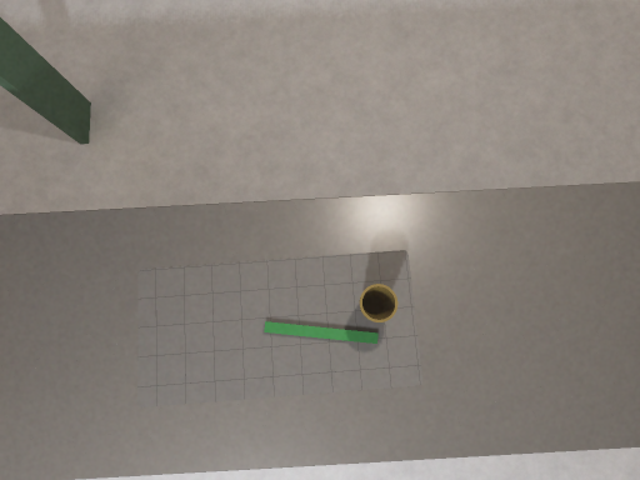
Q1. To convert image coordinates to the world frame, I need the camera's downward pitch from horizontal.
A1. 79°

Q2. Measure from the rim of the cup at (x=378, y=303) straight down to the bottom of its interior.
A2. 9 cm

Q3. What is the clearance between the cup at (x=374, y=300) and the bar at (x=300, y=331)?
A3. 3 cm

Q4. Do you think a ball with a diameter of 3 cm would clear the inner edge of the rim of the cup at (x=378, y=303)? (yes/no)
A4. yes

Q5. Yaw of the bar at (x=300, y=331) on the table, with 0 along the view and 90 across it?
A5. 84°

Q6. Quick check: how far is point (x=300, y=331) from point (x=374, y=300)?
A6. 16 cm

